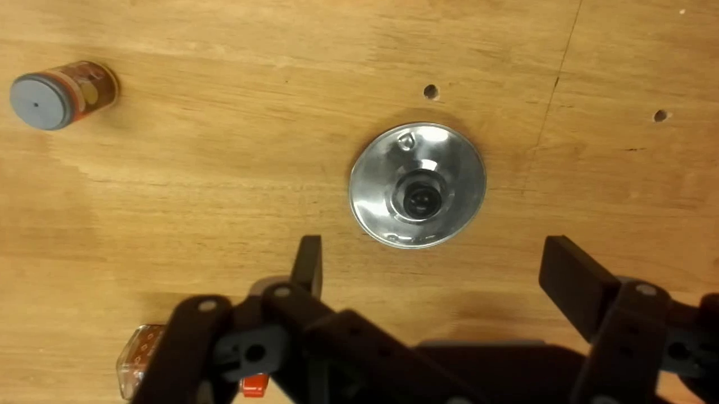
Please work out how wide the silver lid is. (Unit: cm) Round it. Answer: approx. 9 centimetres
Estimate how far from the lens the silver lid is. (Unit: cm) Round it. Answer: approx. 27 centimetres
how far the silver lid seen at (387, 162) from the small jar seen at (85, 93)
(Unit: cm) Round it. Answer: approx. 17 centimetres
